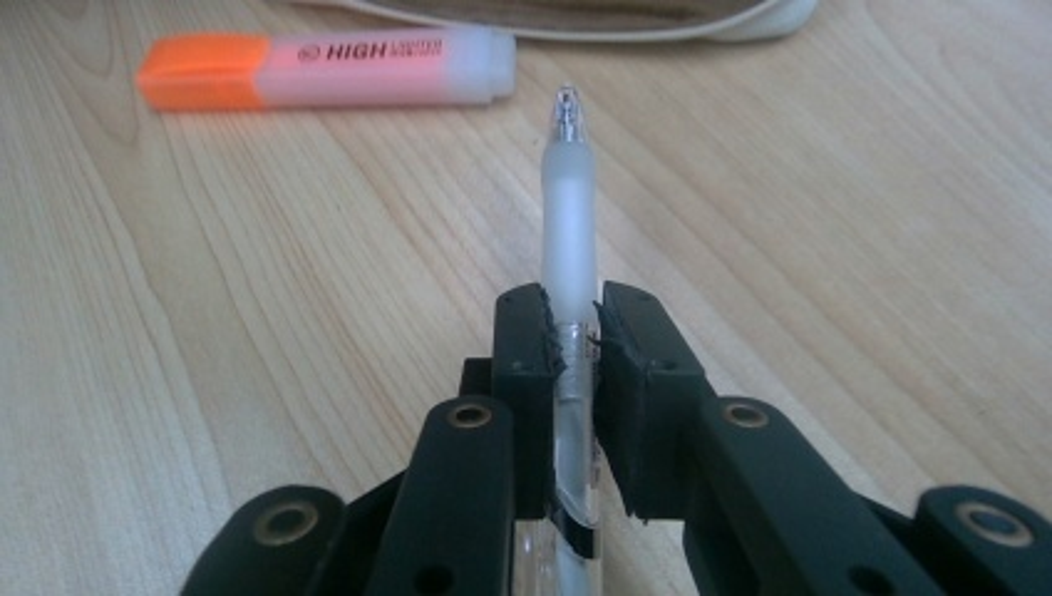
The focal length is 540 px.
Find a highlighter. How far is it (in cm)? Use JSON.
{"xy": [395, 68], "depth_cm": 16.3}
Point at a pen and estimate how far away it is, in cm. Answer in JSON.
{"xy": [559, 284], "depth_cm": 9.5}
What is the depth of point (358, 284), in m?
0.146
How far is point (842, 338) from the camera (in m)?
0.132
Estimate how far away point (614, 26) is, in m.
0.174
